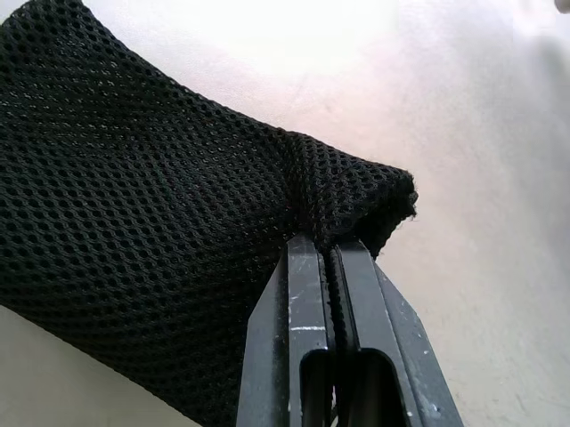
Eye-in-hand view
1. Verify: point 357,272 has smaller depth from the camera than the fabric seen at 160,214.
yes
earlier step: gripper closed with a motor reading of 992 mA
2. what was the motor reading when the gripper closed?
992 mA
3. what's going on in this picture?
a dark gripper is pinching a piece of black mesh fabric above a pale, whitish surface.
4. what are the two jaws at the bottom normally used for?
they're for gripping and holding things.
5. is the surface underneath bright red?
no, it's pale and whitish
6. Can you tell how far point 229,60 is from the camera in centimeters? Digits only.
15.9
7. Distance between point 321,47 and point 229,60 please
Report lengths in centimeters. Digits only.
5.6
